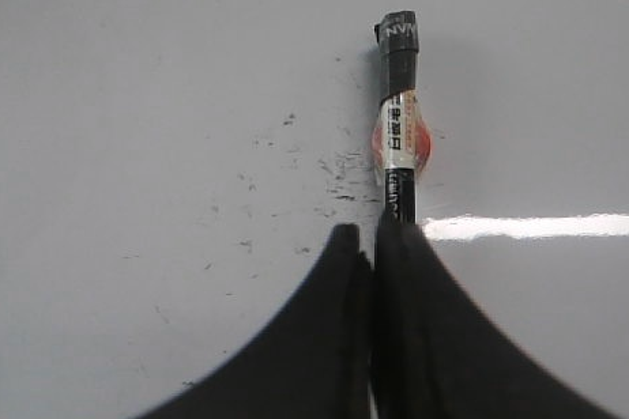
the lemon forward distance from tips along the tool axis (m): Not in the image.
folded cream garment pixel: Not in the image.
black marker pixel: x=402, y=116
